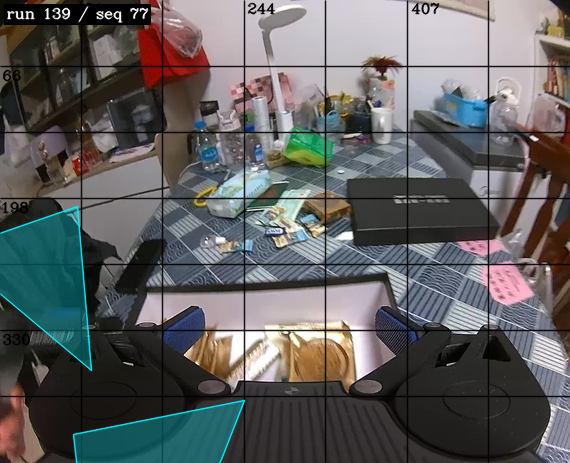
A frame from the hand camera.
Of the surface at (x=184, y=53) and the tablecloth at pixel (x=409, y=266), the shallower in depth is the tablecloth at pixel (x=409, y=266).
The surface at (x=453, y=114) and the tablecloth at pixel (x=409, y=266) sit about 870 millimeters from each other.
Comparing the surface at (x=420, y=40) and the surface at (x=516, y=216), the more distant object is the surface at (x=420, y=40).
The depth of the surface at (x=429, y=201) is 514 millimeters.
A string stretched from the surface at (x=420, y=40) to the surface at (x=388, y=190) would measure 921 millimeters.
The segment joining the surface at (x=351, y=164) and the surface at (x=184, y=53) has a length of 688 millimeters.
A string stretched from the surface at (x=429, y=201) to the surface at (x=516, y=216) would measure 399 millimeters.
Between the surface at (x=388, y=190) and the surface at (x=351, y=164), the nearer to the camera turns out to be the surface at (x=388, y=190).
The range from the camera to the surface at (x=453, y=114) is 870 millimeters.
